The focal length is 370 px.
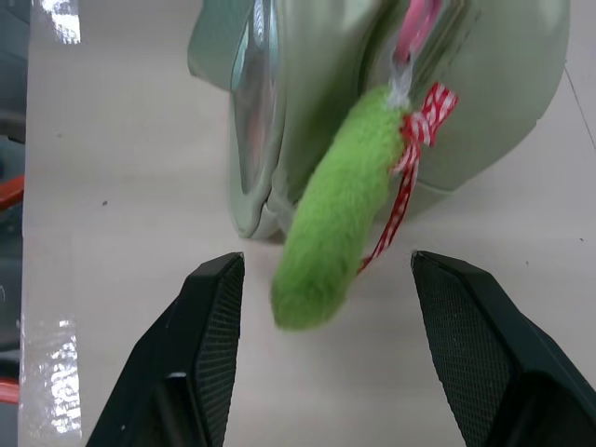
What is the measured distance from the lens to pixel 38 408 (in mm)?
185

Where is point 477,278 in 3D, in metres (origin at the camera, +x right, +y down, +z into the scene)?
(0.038, 0.012, 0.076)

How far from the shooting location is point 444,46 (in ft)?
0.276

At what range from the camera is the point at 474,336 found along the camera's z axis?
7.0cm

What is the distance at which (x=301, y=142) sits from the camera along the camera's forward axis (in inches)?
3.79

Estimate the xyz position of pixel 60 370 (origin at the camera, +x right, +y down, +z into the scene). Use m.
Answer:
(-0.123, 0.077, 0.190)

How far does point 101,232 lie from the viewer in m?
0.209

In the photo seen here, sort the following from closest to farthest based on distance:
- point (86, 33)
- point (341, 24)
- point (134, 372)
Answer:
point (134, 372), point (341, 24), point (86, 33)

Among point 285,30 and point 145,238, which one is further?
point 145,238

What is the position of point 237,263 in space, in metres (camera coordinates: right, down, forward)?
(-0.015, 0.011, 0.102)

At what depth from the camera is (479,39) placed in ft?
0.293

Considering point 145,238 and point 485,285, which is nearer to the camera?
point 485,285

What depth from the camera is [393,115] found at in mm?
79

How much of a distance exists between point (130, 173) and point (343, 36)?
0.578 ft

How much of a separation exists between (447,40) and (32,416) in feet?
0.790

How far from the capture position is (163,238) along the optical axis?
0.211m

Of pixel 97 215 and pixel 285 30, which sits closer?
pixel 285 30

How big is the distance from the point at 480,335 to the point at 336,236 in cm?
3.3

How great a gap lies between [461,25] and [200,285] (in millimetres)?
82

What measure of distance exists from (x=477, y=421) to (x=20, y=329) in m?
0.220

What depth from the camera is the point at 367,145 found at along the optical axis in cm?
7.4

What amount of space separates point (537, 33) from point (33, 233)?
0.801ft

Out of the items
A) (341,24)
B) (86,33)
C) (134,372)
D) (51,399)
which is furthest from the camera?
(86,33)
